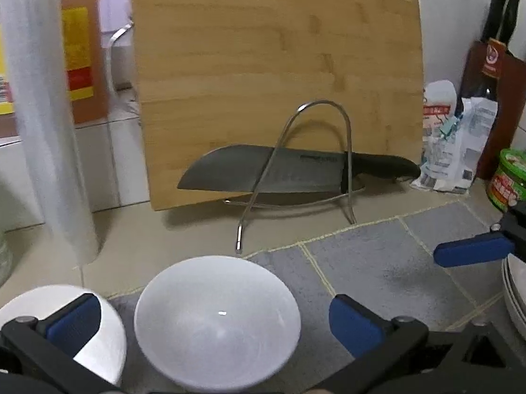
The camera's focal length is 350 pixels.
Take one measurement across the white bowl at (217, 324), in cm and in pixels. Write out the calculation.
True size ≈ 10.8 cm
Edges: (134, 324), (300, 324)
Apparent size = 300 − 134 = 166 px
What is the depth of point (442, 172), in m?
0.42
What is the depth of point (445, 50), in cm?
43.9
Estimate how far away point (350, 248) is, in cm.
35.1
